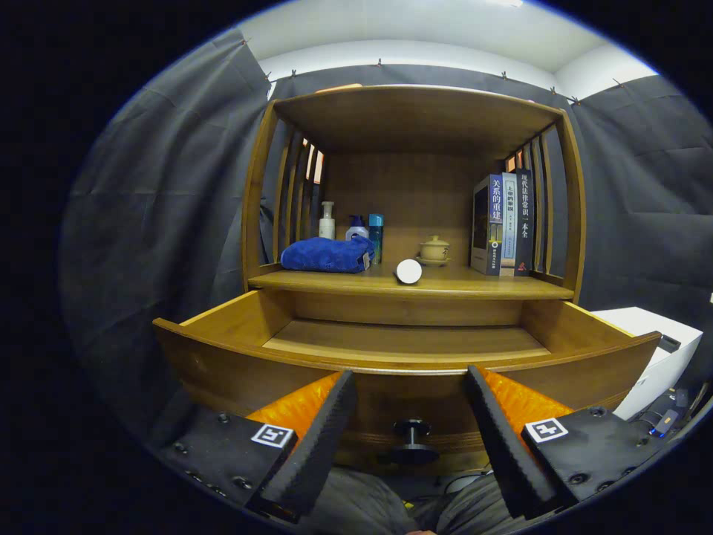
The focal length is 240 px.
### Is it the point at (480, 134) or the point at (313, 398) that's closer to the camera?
Going with the point at (313, 398).

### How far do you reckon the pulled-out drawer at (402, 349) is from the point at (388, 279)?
Roughly 0.146 metres.

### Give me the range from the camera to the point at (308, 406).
Estimated at 0.104 metres.

